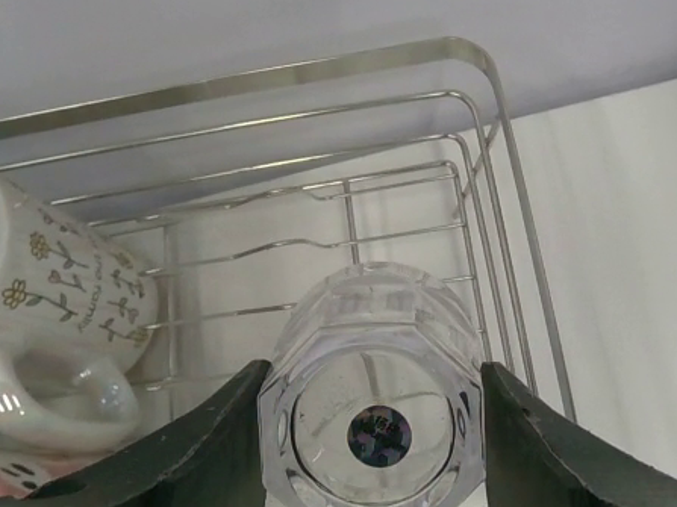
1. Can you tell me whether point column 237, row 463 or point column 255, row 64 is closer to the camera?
point column 237, row 463
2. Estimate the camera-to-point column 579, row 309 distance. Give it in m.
0.322 m
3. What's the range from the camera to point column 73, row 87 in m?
0.296 m
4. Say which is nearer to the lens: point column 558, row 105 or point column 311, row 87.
point column 311, row 87
